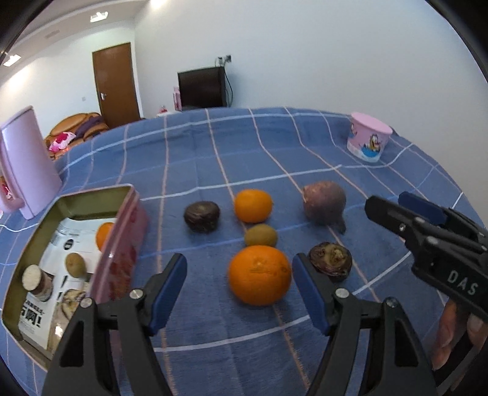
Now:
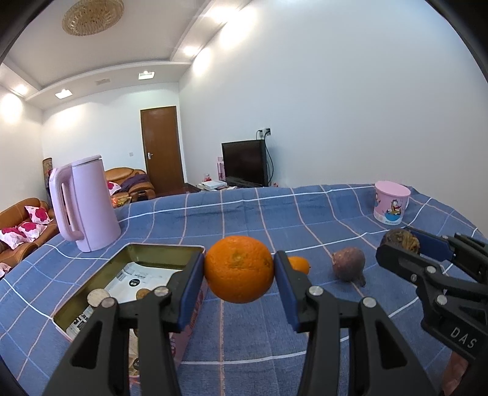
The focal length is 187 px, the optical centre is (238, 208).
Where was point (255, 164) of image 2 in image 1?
[214, 93]
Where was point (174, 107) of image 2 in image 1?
[128, 44]
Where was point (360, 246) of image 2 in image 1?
[336, 181]
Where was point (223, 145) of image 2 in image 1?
[179, 74]
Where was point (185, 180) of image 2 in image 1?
[141, 115]
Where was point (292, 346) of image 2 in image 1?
[254, 322]
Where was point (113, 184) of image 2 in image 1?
[68, 134]
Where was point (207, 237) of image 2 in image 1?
[148, 170]
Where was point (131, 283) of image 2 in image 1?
[66, 246]
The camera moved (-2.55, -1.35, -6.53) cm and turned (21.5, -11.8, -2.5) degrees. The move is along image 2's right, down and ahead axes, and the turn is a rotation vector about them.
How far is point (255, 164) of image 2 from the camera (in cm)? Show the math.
Same point in image 1: (214, 93)
Lens distortion: too large to triangulate
Depth: about 175.0 cm
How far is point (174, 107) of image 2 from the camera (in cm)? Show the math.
Same point in image 1: (128, 44)
Lens distortion: too large to triangulate
Depth: about 380.3 cm
